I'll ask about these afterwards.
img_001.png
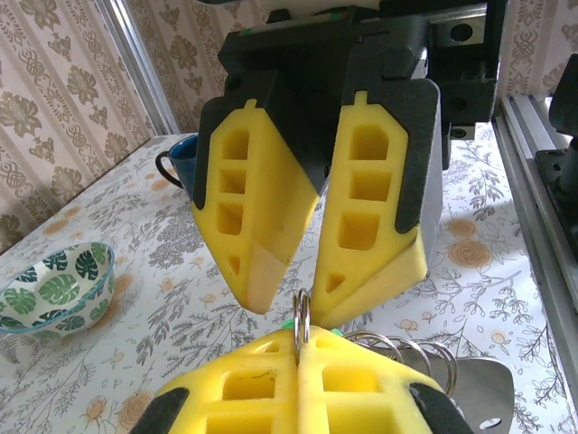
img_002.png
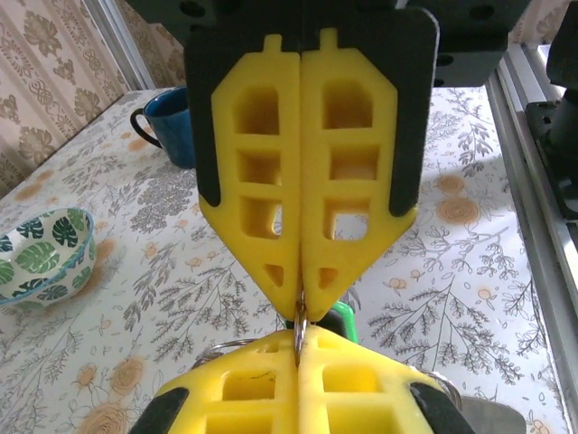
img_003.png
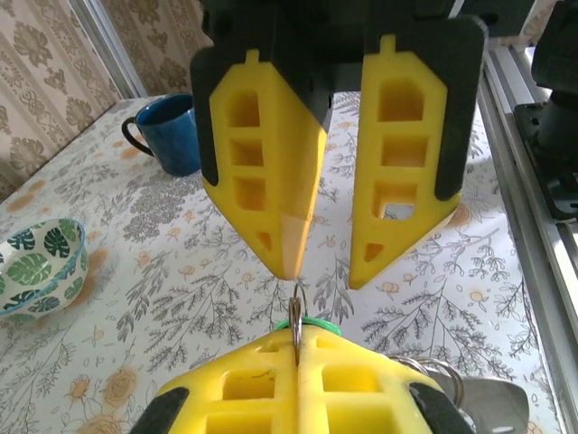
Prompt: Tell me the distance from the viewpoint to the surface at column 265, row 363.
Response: 2.8in

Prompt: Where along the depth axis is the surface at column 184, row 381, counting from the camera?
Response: 2.6in

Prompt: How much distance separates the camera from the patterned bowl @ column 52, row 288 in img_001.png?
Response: 15.8in

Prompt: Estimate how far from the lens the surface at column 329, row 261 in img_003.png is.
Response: 13.3in

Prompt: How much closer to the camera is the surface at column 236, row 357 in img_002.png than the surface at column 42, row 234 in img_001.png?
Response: 19.2in

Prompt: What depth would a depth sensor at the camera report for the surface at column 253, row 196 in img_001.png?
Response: 4.3in

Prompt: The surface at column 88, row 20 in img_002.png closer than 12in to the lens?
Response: No

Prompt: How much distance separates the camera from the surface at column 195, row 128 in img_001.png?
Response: 34.0in

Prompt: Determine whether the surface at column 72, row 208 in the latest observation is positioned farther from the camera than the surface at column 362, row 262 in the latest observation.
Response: Yes

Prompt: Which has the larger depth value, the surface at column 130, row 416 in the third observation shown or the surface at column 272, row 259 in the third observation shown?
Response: The surface at column 130, row 416 in the third observation shown

